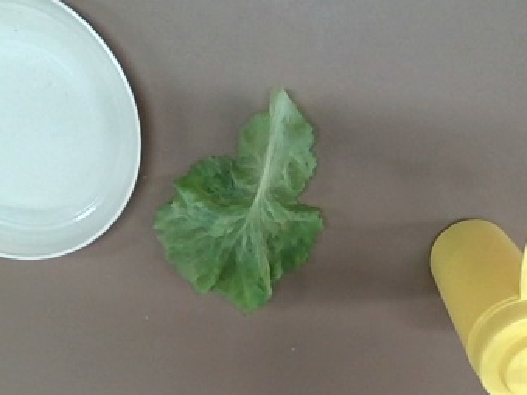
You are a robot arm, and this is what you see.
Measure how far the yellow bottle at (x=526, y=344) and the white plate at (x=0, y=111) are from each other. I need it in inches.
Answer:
It's about 15.5 in.
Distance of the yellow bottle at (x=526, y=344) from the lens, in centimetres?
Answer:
It's about 31.8 cm away.
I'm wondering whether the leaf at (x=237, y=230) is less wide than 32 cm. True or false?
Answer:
true
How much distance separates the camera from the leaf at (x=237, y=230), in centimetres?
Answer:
It's roughly 45.8 cm from the lens.
